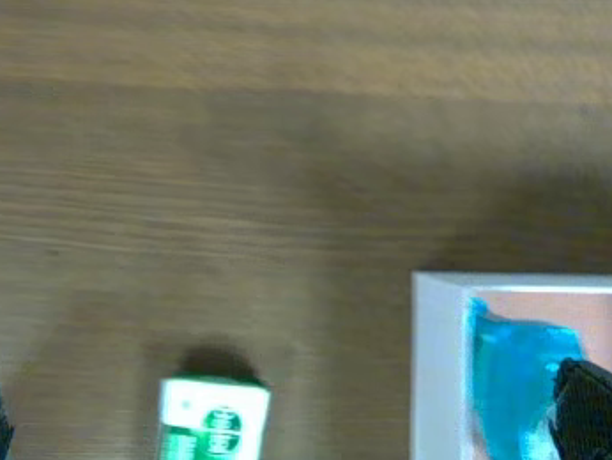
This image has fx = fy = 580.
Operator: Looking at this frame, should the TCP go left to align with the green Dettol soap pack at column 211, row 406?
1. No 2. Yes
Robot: 2
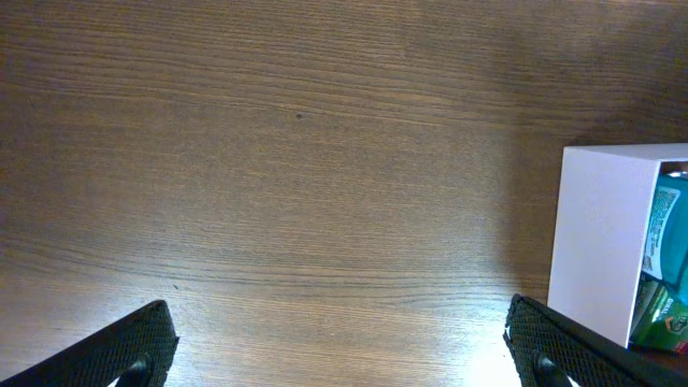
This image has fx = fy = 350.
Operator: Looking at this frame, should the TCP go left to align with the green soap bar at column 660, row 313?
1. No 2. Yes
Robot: 1
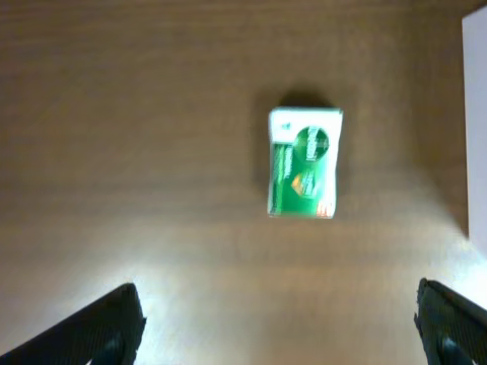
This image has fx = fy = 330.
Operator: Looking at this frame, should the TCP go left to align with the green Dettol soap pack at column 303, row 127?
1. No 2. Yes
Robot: 1
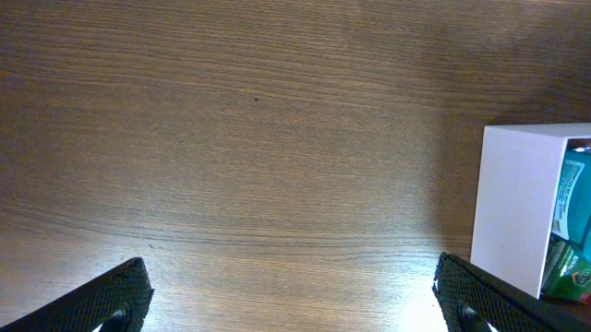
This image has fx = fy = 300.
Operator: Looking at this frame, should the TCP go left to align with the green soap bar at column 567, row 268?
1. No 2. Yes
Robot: 1
